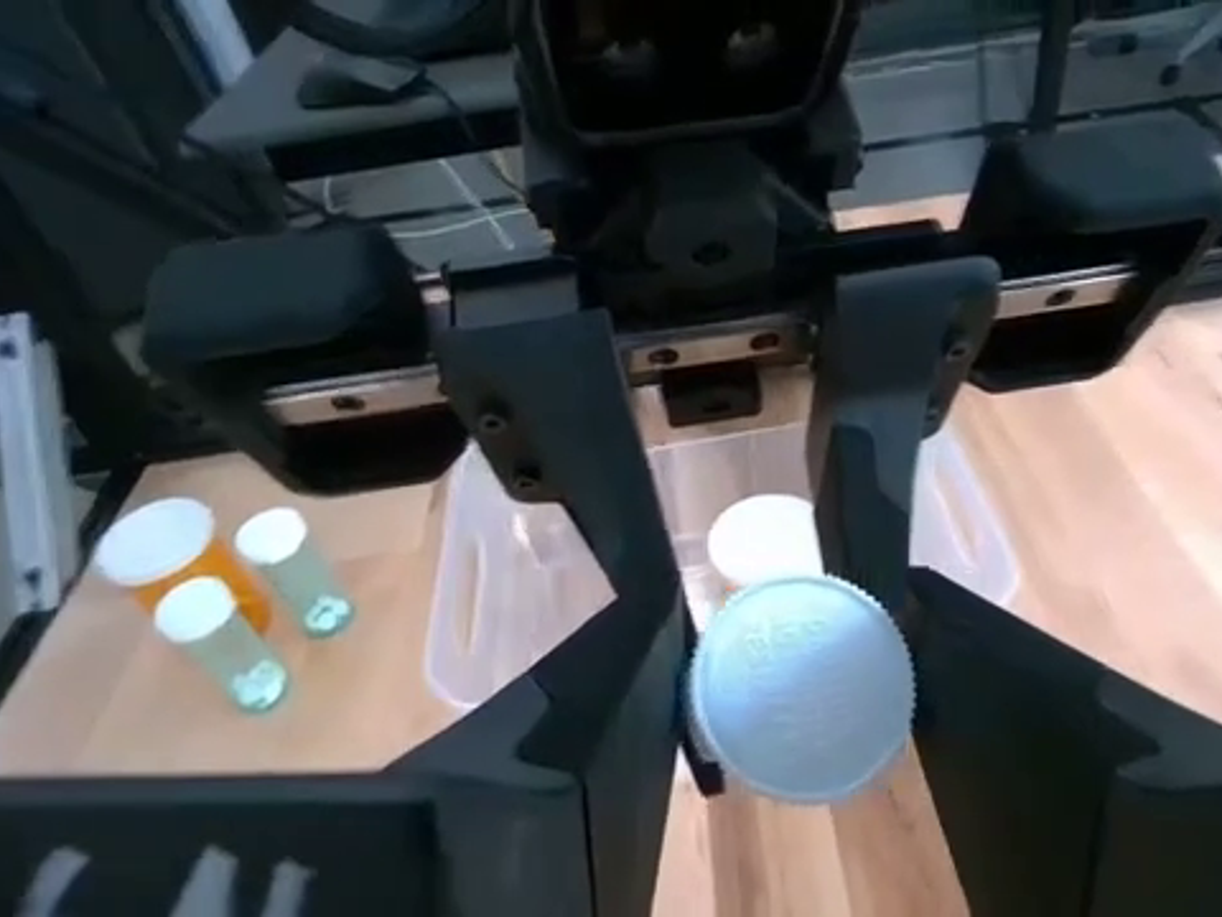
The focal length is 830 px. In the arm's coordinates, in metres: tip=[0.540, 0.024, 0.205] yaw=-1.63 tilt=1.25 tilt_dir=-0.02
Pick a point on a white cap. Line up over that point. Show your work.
White cap: pixel (803, 689)
Going straight down, the gripper lands: below the picture
Gap right in the picture ~ -0.001 m
Gap up in the picture ~ -0.020 m (measured in the arm's xy plane; from this camera angle, the point appears above the landing spot)
Picture right, in the arm's axes = (cos(yaw), sin(yaw)) = (cos(-1.63), sin(-1.63)) = (-0.059, -0.998)
Picture up, in the arm's axes = (-sin(yaw), cos(yaw)) = (0.998, -0.059)
Move = gap right * picture right + gap up * picture up = -0.001 * (-0.059, -0.998) + (-0.020) * (0.998, -0.059) = (-0.020, 0.002) m
Goal = tip + move = (0.540, 0.024) + (-0.020, 0.002) = (0.520, 0.026) m
Distance to move = sqrt((-0.020)**2 + 0.002**2) = 0.02010 m
Already lined up (within 0.02 m)? 0.02010 >= 0.02, so no
